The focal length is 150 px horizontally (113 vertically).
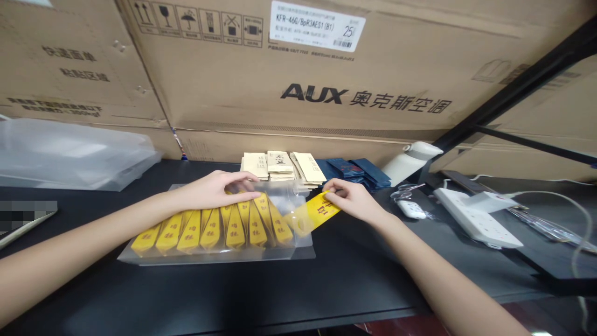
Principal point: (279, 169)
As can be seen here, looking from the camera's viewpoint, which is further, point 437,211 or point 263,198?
point 437,211

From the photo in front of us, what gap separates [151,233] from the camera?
19.9cm

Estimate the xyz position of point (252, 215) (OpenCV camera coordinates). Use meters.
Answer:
(-0.043, 0.099, 0.236)

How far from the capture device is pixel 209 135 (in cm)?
36.5

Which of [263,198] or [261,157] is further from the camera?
[261,157]

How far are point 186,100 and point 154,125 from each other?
0.118 m

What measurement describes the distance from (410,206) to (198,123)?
56.6 centimetres

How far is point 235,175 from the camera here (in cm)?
24.5

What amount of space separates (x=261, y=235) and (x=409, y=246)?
0.712 ft

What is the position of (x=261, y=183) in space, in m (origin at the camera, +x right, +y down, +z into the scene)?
(-0.042, 0.046, 0.341)

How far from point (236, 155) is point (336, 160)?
29.3 cm

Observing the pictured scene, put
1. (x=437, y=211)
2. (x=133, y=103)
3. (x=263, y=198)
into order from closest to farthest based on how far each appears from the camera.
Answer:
1. (x=263, y=198)
2. (x=133, y=103)
3. (x=437, y=211)

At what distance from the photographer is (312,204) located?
28.8cm

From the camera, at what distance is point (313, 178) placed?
0.336 meters

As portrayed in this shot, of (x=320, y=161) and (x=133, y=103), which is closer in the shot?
(x=133, y=103)

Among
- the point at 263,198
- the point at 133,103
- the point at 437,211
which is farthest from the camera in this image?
the point at 437,211

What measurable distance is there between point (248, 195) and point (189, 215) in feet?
0.313

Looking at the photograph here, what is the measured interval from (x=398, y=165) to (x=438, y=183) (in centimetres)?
33.1

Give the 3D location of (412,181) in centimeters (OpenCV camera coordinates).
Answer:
(44.0, 5.5, 48.4)

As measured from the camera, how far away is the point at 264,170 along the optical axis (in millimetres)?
340

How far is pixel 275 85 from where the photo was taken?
0.899 feet

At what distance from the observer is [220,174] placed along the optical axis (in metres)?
0.234

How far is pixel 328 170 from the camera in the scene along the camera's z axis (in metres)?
0.396
